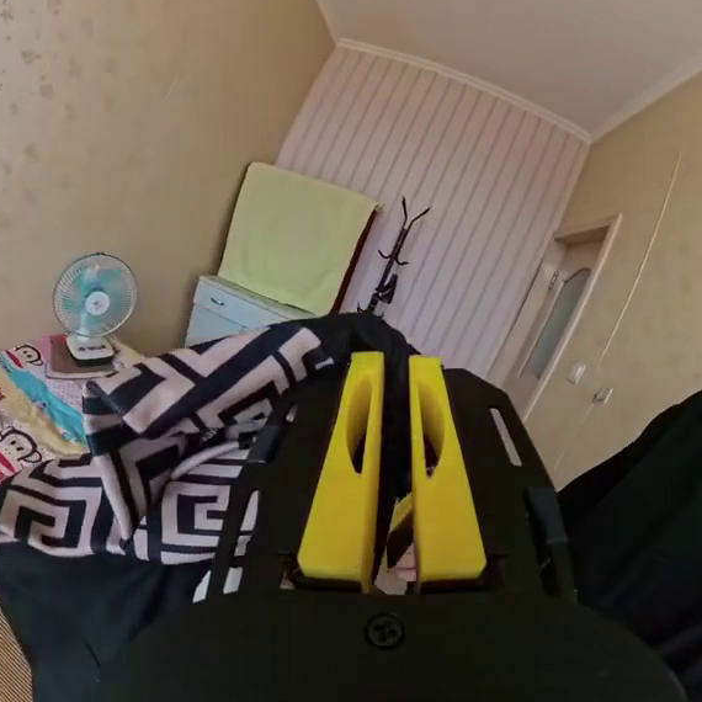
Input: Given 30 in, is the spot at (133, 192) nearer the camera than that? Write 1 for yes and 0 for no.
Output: 0
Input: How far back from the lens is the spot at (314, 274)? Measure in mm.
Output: Estimated at 2459 mm.
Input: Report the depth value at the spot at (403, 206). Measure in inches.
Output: It's roughly 100.0 in from the lens.
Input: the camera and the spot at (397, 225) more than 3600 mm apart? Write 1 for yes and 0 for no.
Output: 0
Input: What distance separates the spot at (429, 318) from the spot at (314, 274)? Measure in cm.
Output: approx 94.1 cm
